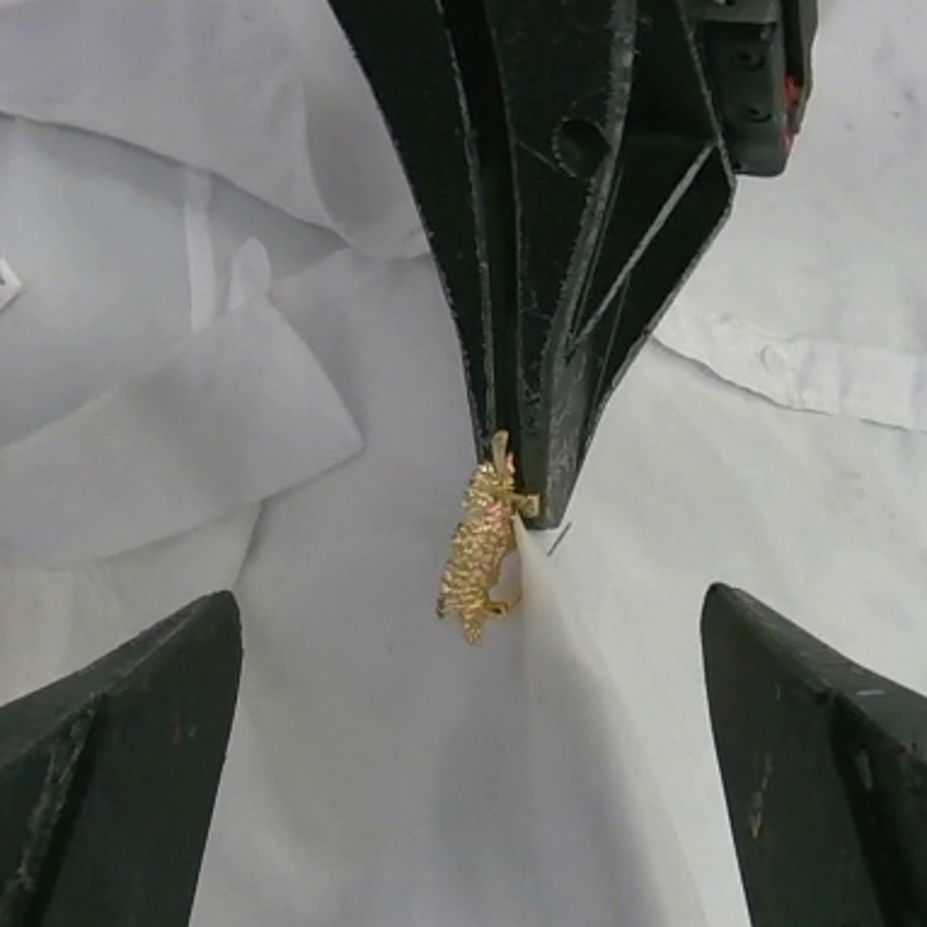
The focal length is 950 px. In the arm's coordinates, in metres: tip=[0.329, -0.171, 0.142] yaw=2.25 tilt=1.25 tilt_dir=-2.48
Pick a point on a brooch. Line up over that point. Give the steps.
Brooch: at (482, 548)
Going straight down, the gripper lands at: (468, 727)
Offset right in the picture ≈ 0.002 m
Offset up in the picture ≈ 0.019 m
Picture right, in the arm's axes = (cos(yaw), sin(yaw)) = (cos(2.25), sin(2.25)) = (-0.628, 0.778)
Picture up, in the arm's axes = (-sin(yaw), cos(yaw)) = (-0.778, -0.628)
Move = offset right · picture right + offset up · picture up = 0.002 · (-0.628, 0.778) + 0.019 · (-0.778, -0.628) = (-0.016, -0.010) m
Target = tip + move = (0.329, -0.171) + (-0.016, -0.010) = (0.313, -0.181) m
Distance to move = √((-0.016)² + (-0.010)²) = 0.019 m
Already lined up (within 0.02 m)? 0.019 < 0.02, so yes
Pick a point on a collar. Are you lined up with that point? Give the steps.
Collar: at (146, 446)
Going straight down, the gripper lands at: (468, 727)
Offset right in the picture ≈ -0.090 m
Offset up in the picture ≈ 0.074 m
Picture right, in the arm's axes = (cos(yaw), sin(yaw)) = (cos(2.25), sin(2.25)) = (-0.628, 0.778)
Picture up, in the arm's axes = (-sin(yaw), cos(yaw)) = (-0.778, -0.628)
Move = offset right · picture right + offset up · picture up = -0.090 · (-0.628, 0.778) + 0.074 · (-0.778, -0.628) = (-0.001, -0.116) m
Target = tip + move = (0.329, -0.171) + (-0.001, -0.116) = (0.328, -0.287) m
Distance to move = √((-0.001)² + (-0.116)²) = 0.116 m
Lined up (within 0.02 m)? 0.116 ≥ 0.02, so no
